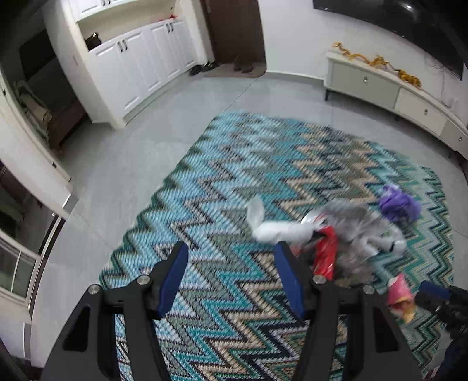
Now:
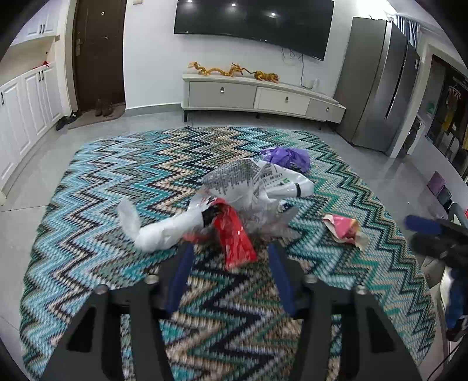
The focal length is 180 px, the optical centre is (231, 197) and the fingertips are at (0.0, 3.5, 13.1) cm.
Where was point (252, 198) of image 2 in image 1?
[355, 237]
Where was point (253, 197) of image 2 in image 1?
[356, 237]
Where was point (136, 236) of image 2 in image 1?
[256, 228]
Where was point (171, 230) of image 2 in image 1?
[285, 234]
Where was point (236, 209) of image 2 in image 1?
[340, 239]
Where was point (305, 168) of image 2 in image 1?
[413, 218]
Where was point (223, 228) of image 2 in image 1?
[322, 251]
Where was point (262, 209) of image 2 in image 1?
[356, 251]
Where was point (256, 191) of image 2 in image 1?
[360, 235]
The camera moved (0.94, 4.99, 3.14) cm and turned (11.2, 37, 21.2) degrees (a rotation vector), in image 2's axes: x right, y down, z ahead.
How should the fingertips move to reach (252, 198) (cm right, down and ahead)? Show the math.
In image 1: (355, 237)
Lens distortion: too large to triangulate
Depth by eye ≈ 17.4 cm
Right of the camera = (x - centre x) * depth / focal length = (252 - 231) * 17.4 / 180 = 2.0 cm
Down from the camera = (y - centre y) * depth / focal length = (198 - 197) * 17.4 / 180 = 0.1 cm
From the fingertips = (right, down, depth) - fingertips = (2.0, 0.1, 17.4) - (0.0, 3.5, 13.1) = (2.0, -3.4, 4.3) cm
If I closed now, would that point be between the fingertips? no
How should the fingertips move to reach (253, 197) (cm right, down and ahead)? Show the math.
In image 1: (356, 237)
Lens distortion: large, but it mostly cancels out here
Without the rotation = (356, 237) rotated by (-11.2, -37, -21.2) degrees = (238, 243)
Disparity in y = 243 - 197 = 46 px
Pixels from centre = 243 - 197 = 46 px
Depth = (focal length * move down - pixels from centre * move ahead) / disparity = (180 * 4.99 - 46 * 3.14) / 46 = (898.2 - 144.44) / 46 = 753.76 / 46 = 16.4 cm
Right of the camera = (x - centre x) * depth / focal length = (253 - 231) * 16.4 / 180 = 2.0 cm
Down from the camera = (y - centre y) * depth / focal length = (197 - 197) * 16.4 / 180 = 0.0 cm
From the fingertips = (right, down, depth) - fingertips = (2.0, 0.0, 16.4) - (0.0, 3.5, 13.1) = (2.0, -3.5, 3.3) cm
If I closed now, would that point be between the fingertips? no
